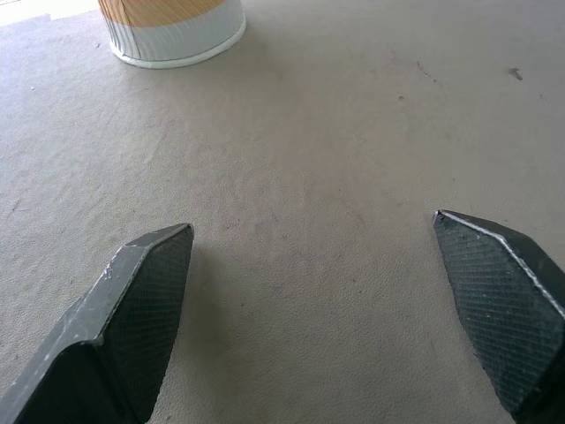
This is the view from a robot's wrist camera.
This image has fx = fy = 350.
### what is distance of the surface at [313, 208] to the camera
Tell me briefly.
From the lens, the surface at [313, 208] is about 11.1 cm away.

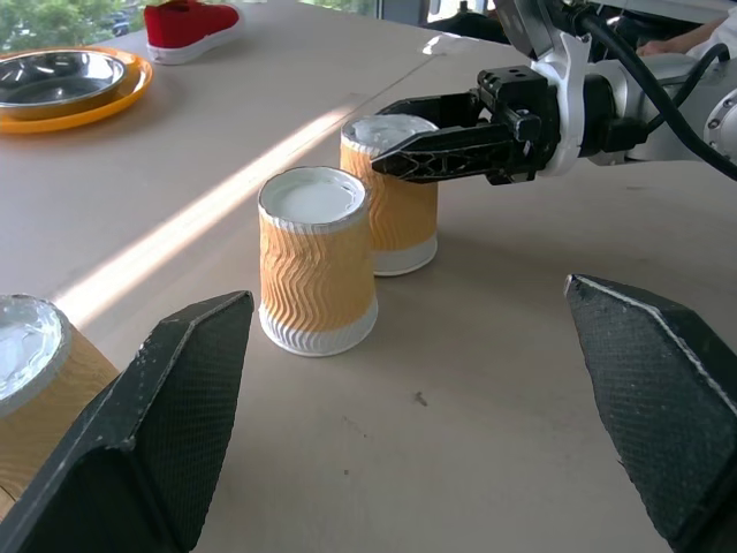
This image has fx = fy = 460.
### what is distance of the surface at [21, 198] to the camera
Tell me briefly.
From the lens, the surface at [21, 198] is about 35.0 cm away.

